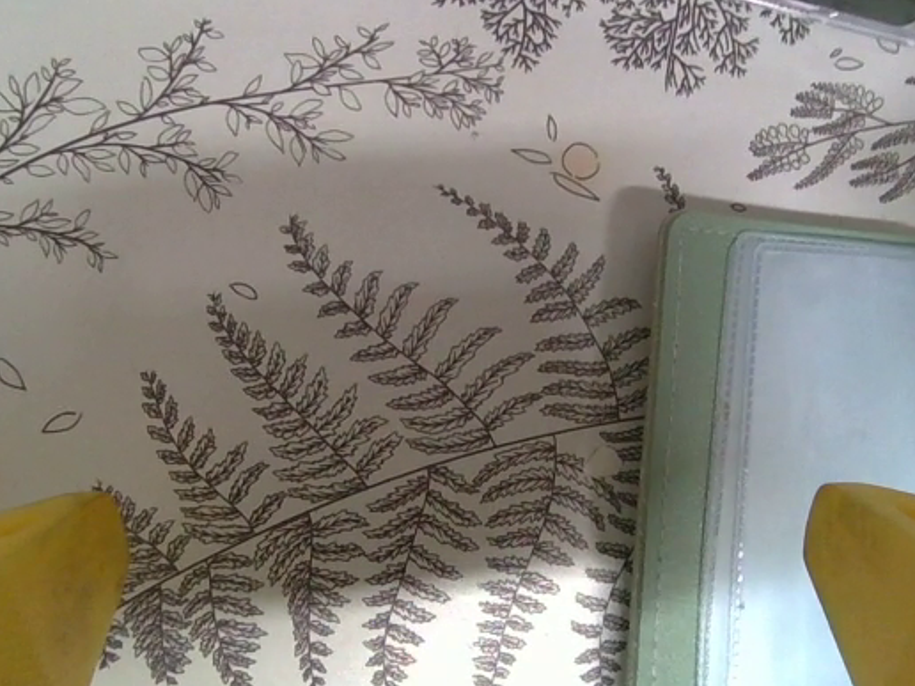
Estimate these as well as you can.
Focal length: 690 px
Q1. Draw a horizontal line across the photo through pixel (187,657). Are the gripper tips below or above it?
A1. above

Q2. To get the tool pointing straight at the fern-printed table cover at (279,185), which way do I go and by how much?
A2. 3 cm left / 3 cm up

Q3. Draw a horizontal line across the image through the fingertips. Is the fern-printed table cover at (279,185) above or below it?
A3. above

